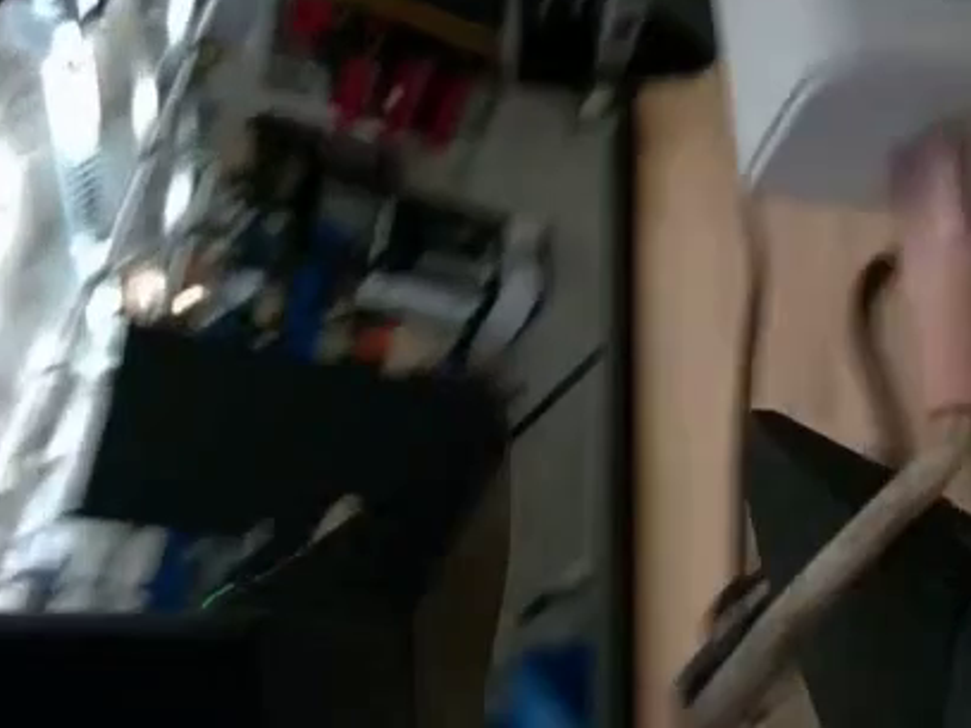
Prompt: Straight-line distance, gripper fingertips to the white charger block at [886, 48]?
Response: 6 centimeters.

